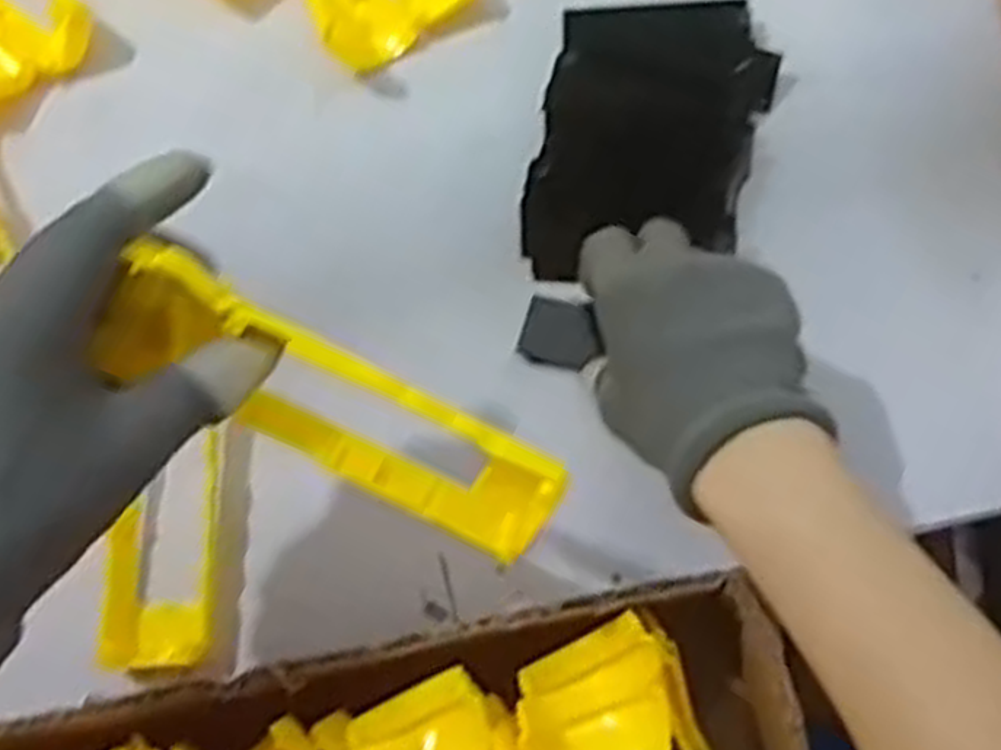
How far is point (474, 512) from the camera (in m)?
0.369
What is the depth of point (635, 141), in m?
0.533
